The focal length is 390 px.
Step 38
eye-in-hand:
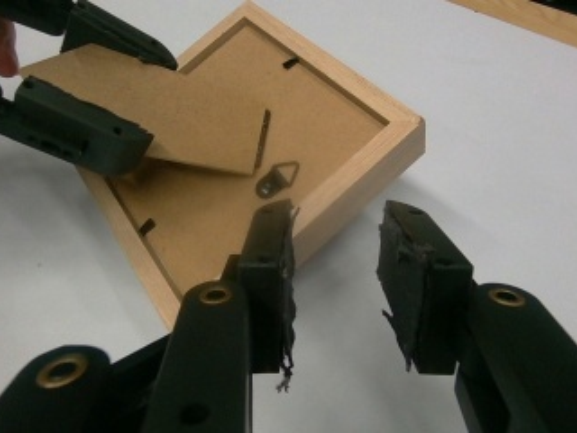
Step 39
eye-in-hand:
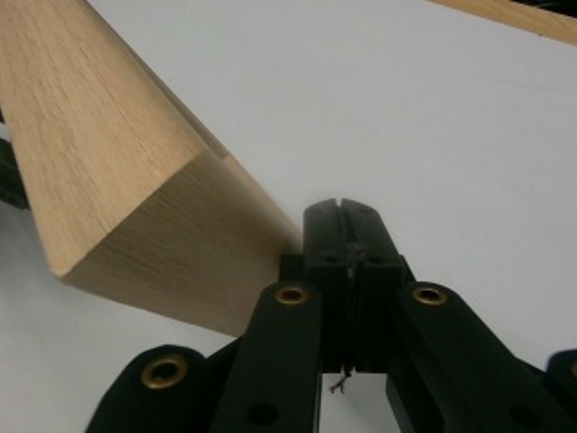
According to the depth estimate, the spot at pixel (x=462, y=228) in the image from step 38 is 19.1cm from the camera.
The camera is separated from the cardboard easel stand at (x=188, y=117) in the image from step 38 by 15.4cm.
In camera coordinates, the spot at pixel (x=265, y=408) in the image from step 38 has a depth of 14.7cm.
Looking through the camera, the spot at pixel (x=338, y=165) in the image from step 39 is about 23.1cm away.
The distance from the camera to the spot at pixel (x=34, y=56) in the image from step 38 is 29.8cm.
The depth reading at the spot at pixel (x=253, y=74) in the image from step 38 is 18.3cm.
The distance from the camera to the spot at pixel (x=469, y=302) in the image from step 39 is 16.8cm.
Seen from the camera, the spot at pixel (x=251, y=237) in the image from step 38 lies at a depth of 8.8cm.
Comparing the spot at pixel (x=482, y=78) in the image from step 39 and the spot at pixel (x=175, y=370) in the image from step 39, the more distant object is the spot at pixel (x=482, y=78) in the image from step 39.
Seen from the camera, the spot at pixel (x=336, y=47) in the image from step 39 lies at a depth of 31.7cm.
